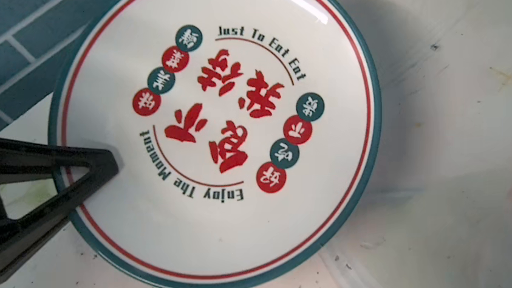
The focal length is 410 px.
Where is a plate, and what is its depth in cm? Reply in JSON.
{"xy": [222, 79], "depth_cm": 27.0}
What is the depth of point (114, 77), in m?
0.26
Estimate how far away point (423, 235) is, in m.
0.26
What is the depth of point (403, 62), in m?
0.34
